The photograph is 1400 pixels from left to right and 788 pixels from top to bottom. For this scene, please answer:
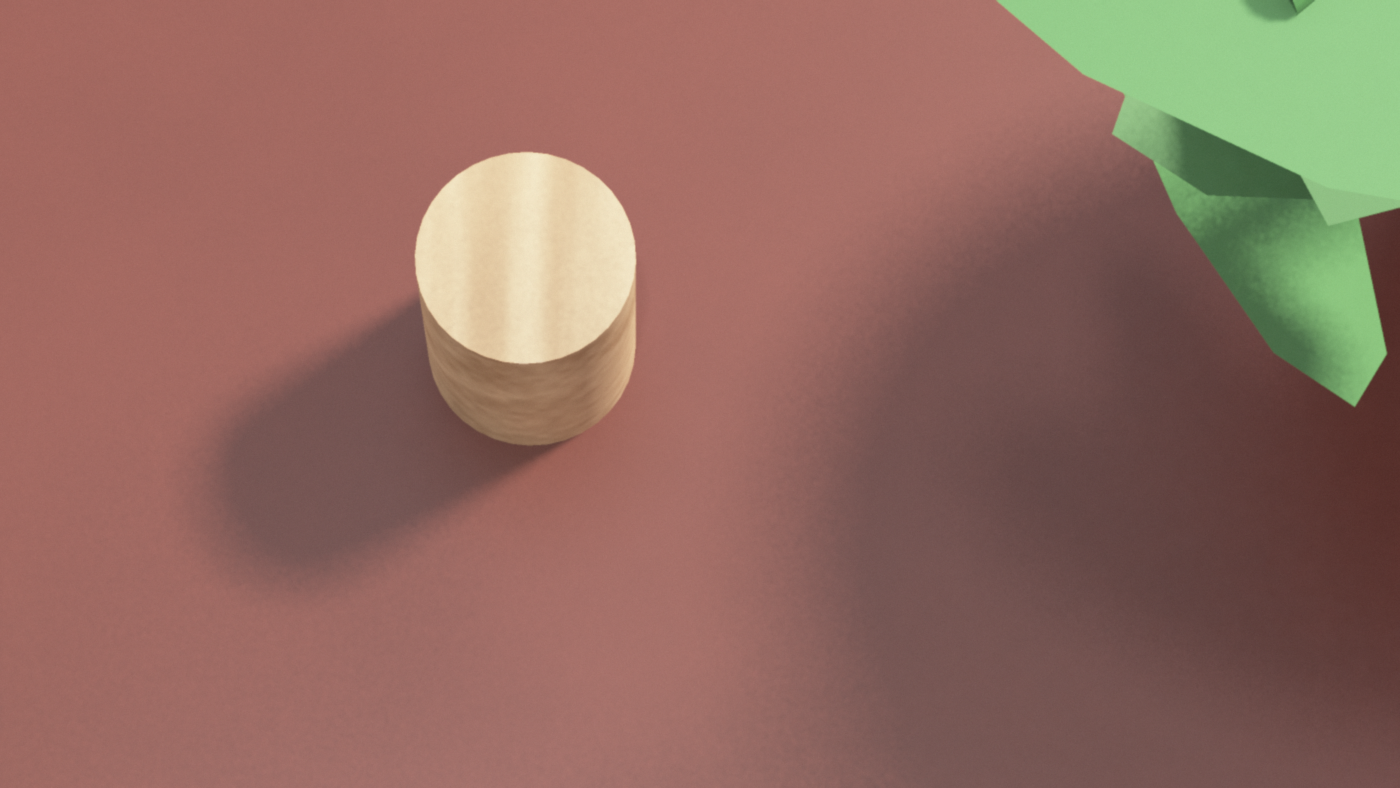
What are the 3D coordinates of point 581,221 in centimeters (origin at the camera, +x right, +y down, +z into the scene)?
(-1.4, -2.1, 58.5)

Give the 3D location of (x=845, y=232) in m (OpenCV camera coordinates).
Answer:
(0.019, -0.021, 0.626)

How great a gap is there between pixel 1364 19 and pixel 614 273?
0.300 m

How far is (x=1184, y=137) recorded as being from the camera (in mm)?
334

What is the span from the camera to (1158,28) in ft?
0.943

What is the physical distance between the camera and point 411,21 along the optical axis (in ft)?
2.076

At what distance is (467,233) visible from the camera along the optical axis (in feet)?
1.916

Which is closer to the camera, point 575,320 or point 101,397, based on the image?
point 575,320

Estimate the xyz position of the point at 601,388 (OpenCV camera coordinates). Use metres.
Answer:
(-0.012, -0.001, 0.605)

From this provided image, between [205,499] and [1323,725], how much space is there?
0.476 ft

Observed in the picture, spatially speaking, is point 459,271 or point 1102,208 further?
point 1102,208

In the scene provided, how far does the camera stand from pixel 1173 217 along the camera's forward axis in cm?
62.7

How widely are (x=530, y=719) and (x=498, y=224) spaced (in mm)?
66

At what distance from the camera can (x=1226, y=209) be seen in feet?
1.237

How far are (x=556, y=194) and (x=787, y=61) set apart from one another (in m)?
0.058

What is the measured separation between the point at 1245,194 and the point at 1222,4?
0.047 meters

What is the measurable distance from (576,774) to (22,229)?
0.334 feet

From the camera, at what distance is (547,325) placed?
0.581 meters

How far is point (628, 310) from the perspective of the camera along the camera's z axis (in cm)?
58.9

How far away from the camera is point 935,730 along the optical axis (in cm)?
60.9
